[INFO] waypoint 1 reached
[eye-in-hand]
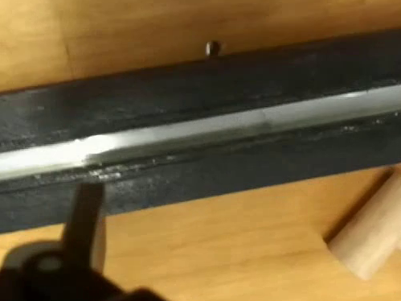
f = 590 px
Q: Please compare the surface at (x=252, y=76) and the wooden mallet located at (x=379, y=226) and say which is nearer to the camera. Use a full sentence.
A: Of the two, the surface at (x=252, y=76) and the wooden mallet located at (x=379, y=226), the one nearest the camera is the surface at (x=252, y=76).
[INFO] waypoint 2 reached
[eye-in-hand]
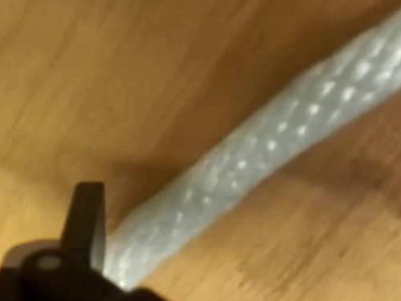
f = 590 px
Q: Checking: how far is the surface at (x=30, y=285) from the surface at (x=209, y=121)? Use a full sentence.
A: The surface at (x=209, y=121) lies at a distance from the surface at (x=30, y=285) of about 7.3cm.
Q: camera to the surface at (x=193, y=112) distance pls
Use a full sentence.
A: The estimated depth of the surface at (x=193, y=112) from the camera is 16.2cm.
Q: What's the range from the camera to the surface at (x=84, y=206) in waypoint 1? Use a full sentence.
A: Relative to the camera, the surface at (x=84, y=206) in waypoint 1 sits at a depth of 13.9cm.
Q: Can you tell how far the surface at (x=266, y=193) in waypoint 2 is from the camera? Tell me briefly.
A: The depth of the surface at (x=266, y=193) in waypoint 2 is 17.4cm.
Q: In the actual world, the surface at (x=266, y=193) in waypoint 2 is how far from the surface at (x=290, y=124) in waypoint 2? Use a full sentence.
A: The surface at (x=290, y=124) in waypoint 2 lies at a distance from the surface at (x=266, y=193) in waypoint 2 of about 2.7cm.
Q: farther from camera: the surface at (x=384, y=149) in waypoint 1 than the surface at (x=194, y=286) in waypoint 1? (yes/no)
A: no
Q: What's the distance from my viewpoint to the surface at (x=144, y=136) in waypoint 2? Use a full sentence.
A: The picture puts the surface at (x=144, y=136) in waypoint 2 at a depth of 16.4cm.
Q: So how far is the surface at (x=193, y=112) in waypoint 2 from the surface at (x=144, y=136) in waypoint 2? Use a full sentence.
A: Between the surface at (x=193, y=112) in waypoint 2 and the surface at (x=144, y=136) in waypoint 2, the distance is 1.5cm.
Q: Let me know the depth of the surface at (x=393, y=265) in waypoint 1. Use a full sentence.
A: Looking through the camera, the surface at (x=393, y=265) in waypoint 1 is about 38.4cm away.
